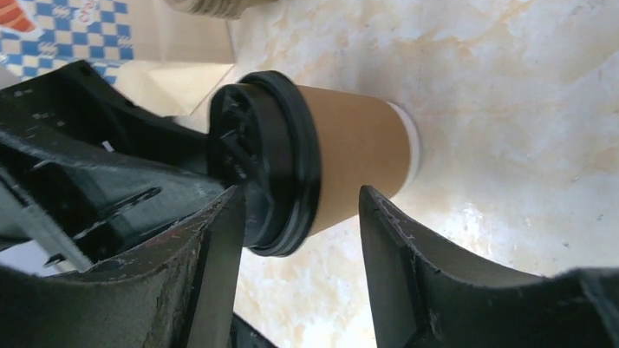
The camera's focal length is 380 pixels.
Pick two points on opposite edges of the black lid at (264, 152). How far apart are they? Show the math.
True size ≈ 8.4 cm
Endpoints: (264, 71), (264, 254)
Apparent size = 254 - 71 = 183 px
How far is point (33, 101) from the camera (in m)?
0.199
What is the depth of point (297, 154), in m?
0.155
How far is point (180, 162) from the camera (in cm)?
23.2
